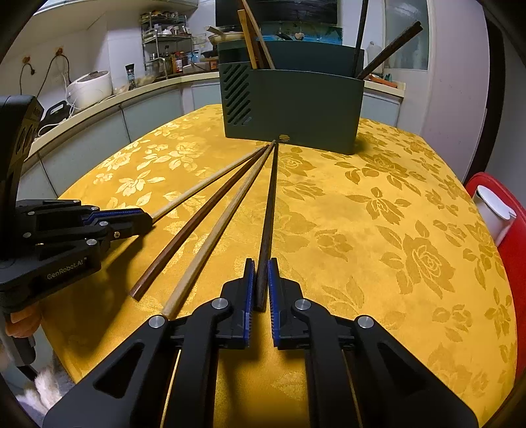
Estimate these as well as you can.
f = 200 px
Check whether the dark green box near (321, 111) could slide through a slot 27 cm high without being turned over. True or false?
true
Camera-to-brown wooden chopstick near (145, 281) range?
11.8 cm
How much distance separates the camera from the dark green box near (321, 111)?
23.7 cm
